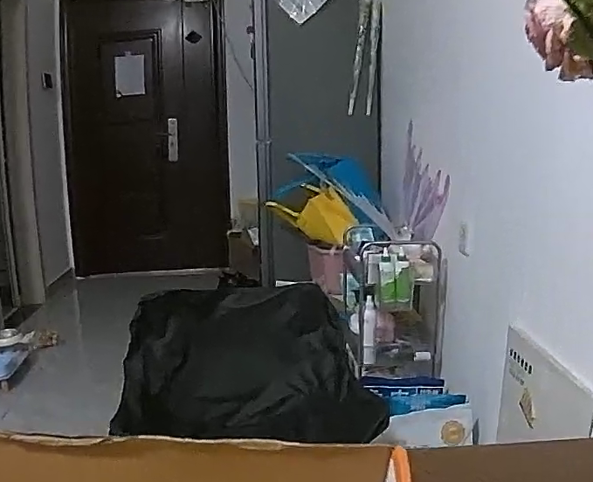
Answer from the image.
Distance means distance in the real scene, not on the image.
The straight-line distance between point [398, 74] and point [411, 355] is 118.7 cm.
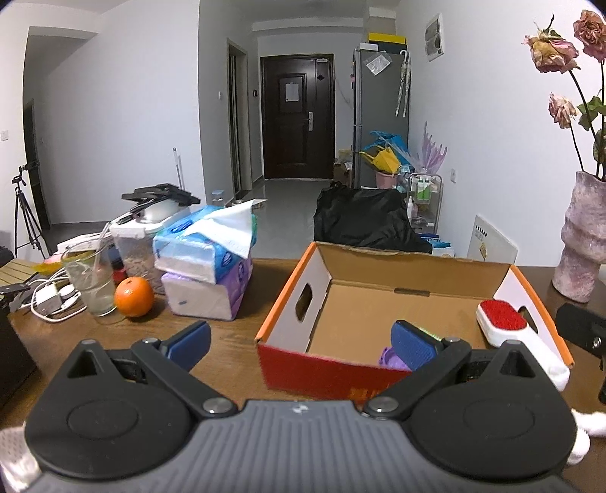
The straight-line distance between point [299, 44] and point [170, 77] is 250.7 cm.
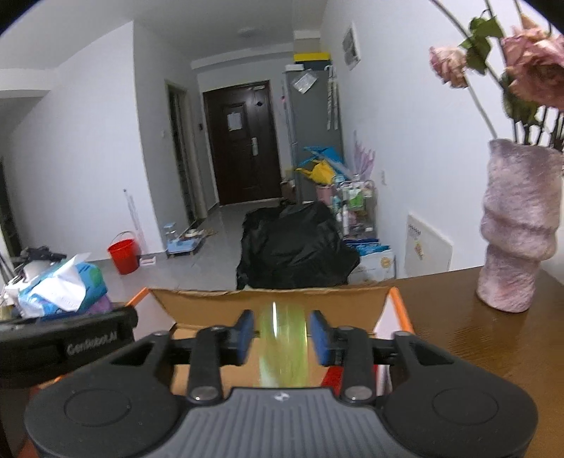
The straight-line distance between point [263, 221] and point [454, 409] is 134.7 cm.
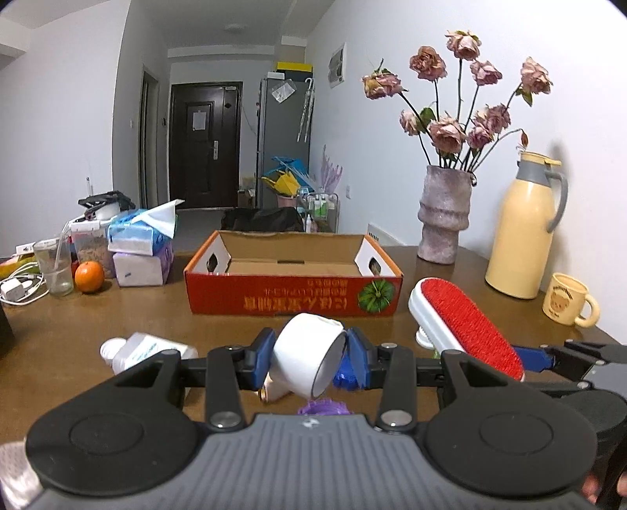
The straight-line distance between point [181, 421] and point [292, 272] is 54.1 cm.
